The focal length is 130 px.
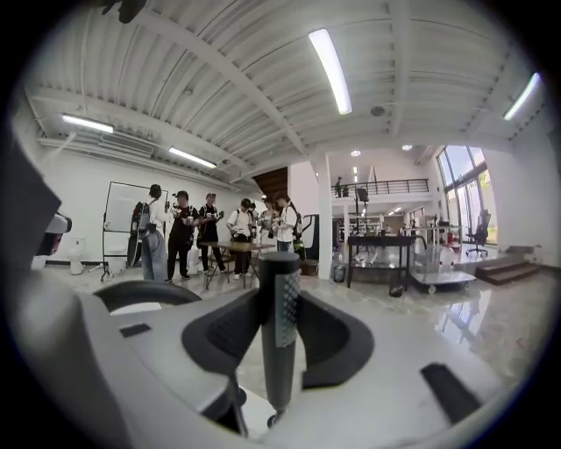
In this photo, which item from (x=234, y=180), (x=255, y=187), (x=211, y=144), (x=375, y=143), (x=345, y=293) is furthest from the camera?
(x=255, y=187)

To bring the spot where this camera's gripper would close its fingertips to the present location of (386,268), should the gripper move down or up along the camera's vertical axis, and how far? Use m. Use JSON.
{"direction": "down", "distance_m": 0.707}

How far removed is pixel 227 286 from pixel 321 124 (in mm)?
3371

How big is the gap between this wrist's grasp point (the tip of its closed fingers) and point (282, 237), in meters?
1.958

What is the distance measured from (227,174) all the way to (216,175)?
438 millimetres

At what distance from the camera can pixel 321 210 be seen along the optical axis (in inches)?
102.65

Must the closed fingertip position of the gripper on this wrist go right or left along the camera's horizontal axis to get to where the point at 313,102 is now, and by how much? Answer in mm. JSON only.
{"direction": "right", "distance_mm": 534}

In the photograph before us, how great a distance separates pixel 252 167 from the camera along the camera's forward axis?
12.140 feet

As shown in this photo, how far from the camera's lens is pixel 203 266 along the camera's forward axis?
8.333ft

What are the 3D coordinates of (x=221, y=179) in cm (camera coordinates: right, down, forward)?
(-203.1, -148.9, 427.1)

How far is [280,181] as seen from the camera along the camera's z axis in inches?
161.02

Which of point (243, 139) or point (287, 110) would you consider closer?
point (287, 110)

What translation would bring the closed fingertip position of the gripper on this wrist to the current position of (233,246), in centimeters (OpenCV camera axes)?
(-54.9, 24.6, 142.5)

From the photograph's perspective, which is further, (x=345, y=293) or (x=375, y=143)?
(x=375, y=143)

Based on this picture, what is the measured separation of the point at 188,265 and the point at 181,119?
336.9 centimetres

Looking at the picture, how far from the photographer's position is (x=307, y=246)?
10.373 ft

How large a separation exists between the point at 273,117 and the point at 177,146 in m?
2.475

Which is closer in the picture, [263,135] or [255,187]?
[263,135]

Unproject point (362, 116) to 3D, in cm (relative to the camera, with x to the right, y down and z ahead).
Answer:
(145.3, -186.1, 172.4)

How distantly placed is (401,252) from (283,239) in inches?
84.88

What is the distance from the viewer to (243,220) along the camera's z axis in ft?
8.730

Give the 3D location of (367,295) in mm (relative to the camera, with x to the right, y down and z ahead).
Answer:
(1304, 1083, 1602)

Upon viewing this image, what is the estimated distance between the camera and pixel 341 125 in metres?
2.065

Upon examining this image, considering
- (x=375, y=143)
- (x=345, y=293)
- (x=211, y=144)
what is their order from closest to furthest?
(x=345, y=293) → (x=375, y=143) → (x=211, y=144)

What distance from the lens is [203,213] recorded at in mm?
2434

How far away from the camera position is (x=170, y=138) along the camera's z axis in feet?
7.041

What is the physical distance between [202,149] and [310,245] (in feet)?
11.056
